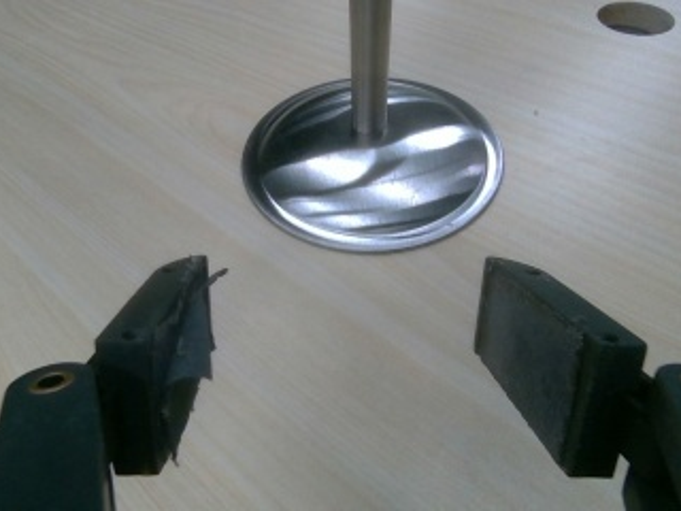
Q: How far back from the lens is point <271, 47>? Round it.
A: 0.34 meters
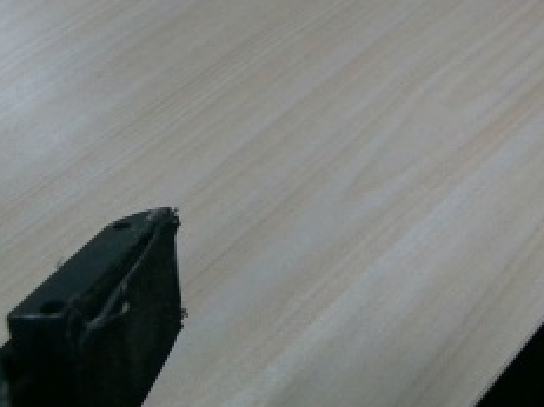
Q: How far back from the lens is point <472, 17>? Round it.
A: 0.19 meters
